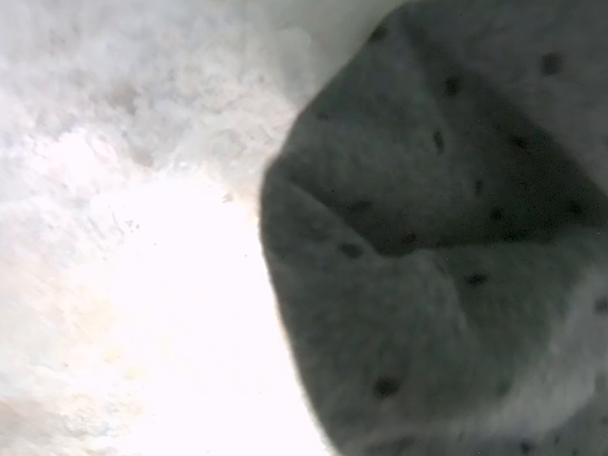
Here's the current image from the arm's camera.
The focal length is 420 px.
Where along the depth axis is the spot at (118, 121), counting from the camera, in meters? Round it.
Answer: 0.11 m.
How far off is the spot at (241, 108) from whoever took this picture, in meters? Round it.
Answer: 0.10 m.
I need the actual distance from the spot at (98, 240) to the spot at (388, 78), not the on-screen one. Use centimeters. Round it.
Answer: 9 cm.
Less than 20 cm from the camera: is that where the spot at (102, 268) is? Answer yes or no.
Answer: Yes.
